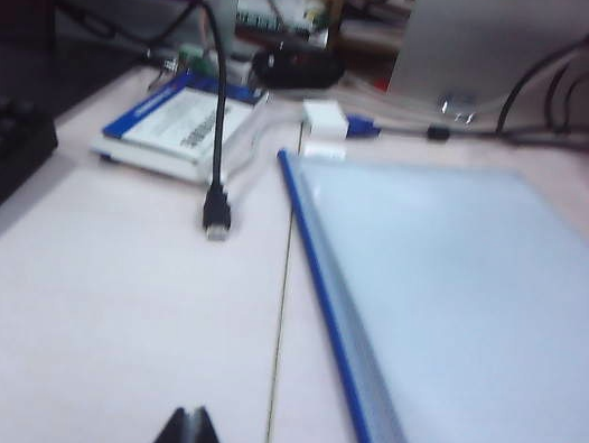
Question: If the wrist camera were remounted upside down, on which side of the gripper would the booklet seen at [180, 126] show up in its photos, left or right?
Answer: right

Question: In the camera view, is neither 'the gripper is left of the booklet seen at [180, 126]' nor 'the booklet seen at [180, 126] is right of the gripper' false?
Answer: no

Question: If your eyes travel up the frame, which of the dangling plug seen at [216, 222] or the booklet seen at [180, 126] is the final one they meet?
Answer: the booklet

